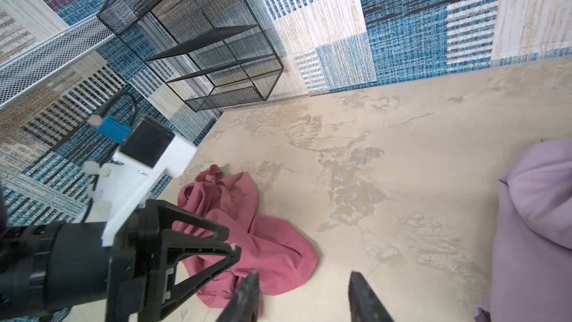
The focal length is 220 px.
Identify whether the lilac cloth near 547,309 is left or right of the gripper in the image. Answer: right
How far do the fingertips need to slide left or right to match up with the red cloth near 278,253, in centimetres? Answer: 3.4 centimetres to the left
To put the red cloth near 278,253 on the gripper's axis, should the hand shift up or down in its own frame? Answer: down
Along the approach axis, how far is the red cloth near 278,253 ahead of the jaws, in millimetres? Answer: 166 millimetres
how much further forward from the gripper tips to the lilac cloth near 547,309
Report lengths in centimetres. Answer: 3.0 centimetres
